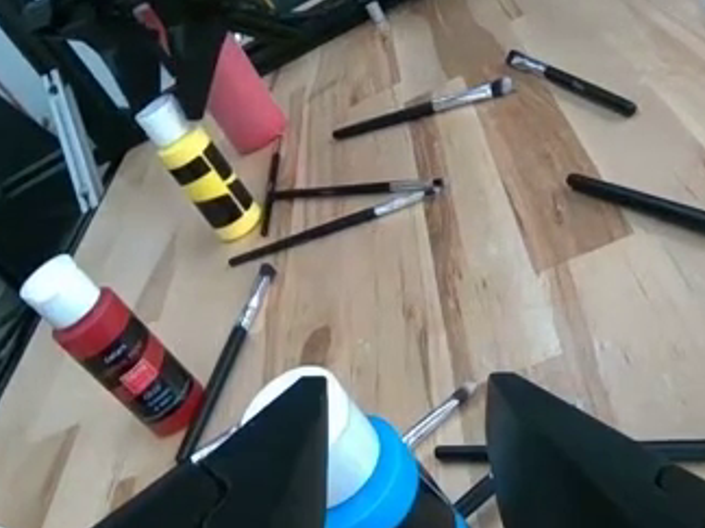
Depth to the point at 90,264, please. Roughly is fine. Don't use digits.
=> fifty-eight centimetres
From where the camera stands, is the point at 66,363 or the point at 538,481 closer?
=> the point at 538,481
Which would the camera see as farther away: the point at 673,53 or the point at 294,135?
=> the point at 294,135
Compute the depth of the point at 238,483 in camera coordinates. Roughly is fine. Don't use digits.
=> seven centimetres
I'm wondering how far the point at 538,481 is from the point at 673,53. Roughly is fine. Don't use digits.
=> thirty-seven centimetres
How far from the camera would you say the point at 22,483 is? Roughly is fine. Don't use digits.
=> thirty-nine centimetres
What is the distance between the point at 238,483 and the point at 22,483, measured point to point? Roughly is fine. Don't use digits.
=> thirty-eight centimetres
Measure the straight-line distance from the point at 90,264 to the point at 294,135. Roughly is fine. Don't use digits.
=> twenty centimetres
